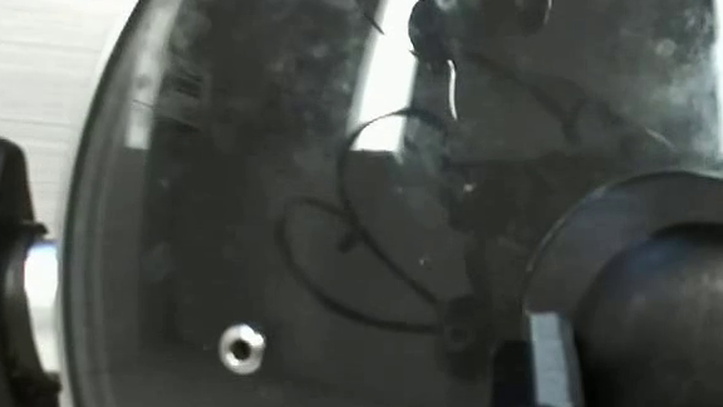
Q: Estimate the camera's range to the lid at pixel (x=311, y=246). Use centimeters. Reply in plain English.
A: 20.6 centimeters, roughly.
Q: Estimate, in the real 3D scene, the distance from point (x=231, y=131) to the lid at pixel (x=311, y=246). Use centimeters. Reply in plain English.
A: The distance is about 3.0 centimeters.
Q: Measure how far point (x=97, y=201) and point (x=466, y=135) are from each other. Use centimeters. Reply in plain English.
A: roughly 8.0 centimeters
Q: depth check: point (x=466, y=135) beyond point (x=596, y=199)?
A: Yep.
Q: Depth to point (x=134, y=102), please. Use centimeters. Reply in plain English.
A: The camera is 20.9 centimeters from point (x=134, y=102).
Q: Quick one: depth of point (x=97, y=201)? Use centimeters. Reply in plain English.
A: 21.1 centimeters, roughly.
